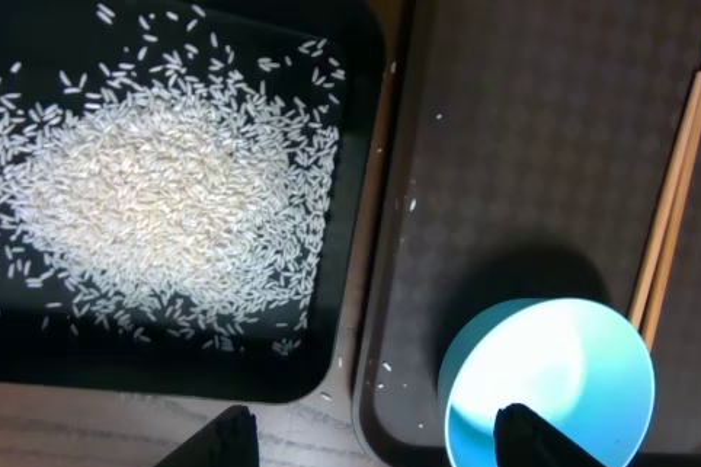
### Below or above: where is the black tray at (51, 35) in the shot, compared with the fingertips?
above

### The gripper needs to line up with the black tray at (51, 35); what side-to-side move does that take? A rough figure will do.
14 centimeters left

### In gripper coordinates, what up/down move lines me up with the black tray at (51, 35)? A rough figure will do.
7 centimeters up

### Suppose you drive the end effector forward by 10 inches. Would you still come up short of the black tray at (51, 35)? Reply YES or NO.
NO

